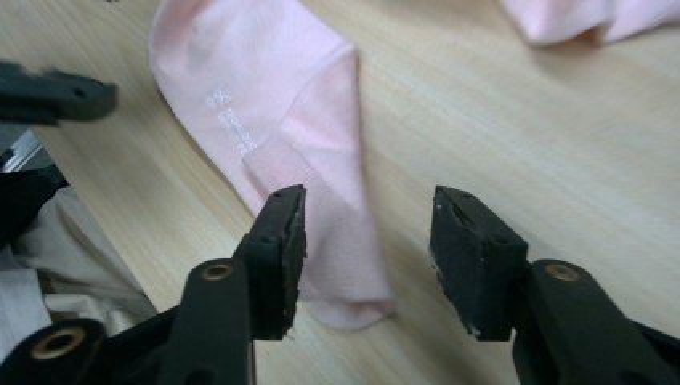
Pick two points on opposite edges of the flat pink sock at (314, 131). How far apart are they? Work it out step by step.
Actual size ≈ 6.3 cm
Opposite edges: (233, 187), (359, 101)
Size in the image = √((359 − 233)² + (187 − 101)²) = 153 px
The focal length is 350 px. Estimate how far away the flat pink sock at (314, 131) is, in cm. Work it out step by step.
Distance from the camera = focal length × actual size ÷ size in the image = 350 × 6.3 ÷ 153 = 14.4 cm
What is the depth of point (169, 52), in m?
0.173
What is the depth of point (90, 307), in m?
0.187
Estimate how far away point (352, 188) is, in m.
0.126
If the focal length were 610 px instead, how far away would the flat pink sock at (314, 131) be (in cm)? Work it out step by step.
Distance from the camera = focal length × actual size ÷ size in the image = 610 × 6.3 ÷ 153 = 25.1 cm
